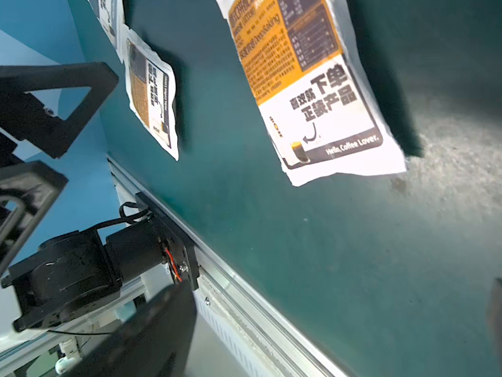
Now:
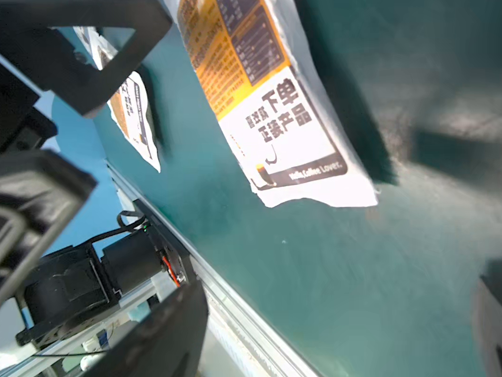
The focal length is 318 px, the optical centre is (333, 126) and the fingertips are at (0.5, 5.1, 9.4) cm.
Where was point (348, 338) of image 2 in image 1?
[364, 314]
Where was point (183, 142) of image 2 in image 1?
[206, 131]
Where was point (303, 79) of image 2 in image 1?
[352, 65]
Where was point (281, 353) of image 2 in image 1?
[289, 338]
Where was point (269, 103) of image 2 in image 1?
[317, 86]
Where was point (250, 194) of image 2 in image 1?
[278, 174]
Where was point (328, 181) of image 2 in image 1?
[362, 154]
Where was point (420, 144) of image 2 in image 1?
[446, 121]
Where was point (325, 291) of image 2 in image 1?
[343, 264]
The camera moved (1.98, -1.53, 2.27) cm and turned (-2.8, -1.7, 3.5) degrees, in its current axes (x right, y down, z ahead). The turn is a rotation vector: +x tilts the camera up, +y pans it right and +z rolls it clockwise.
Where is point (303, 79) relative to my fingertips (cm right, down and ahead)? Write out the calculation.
Match in image 1: (352, 65)
Lens distortion: small
With the camera's turn undone = (352, 65) rotated by (2.8, 1.7, -3.5) degrees = (357, 47)
Shift in x = 357 - 303 = 54 px
Pixels from centre = 357 - 333 = 24 px
Depth = (focal length × move right - pixels from centre × move ahead) / shift = (318 × 1.98 - 24 × 2.27) / 54 = (629.64 - 54.48) / 54 = 575.16 / 54 = 10.7 cm
Right of the camera = (x - centre x) × depth / focal length = (303 - 333) × 10.7 / 318 = -1.0 cm
Down from the camera = (y - centre y) × depth / focal length = (79 - 126) × 10.7 / 318 = -1.6 cm
From the fingertips = (right, down, depth) - fingertips = (-1.0, -1.6, 10.7) - (0.5, 5.1, 9.4) = (-1.5, -6.7, 1.3) cm
Between the fingers? no
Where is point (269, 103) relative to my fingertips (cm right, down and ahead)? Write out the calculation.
Match in image 1: (317, 86)
Lens distortion: small
With the camera's turn undone = (317, 86) rotated by (2.8, 1.7, -3.5) degrees = (323, 71)
Shift in x = 323 - 269 = 54 px
Pixels from centre = 323 - 333 = -10 px
Depth = (focal length × move right - pixels from centre × move ahead) / shift = (318 × 1.98 - (-10) × 2.27) / 54 = (629.64 - (-22.7)) / 54 = 652.34 / 54 = 12.1 cm
Right of the camera = (x - centre x) × depth / focal length = (269 - 333) × 12.1 / 318 = -2.4 cm
Down from the camera = (y - centre y) × depth / focal length = (103 - 126) × 12.1 / 318 = -0.9 cm
From the fingertips = (right, down, depth) - fingertips = (-2.4, -0.9, 12.1) - (0.5, 5.1, 9.4) = (-2.9, -6.0, 2.7) cm
Between the fingers? no
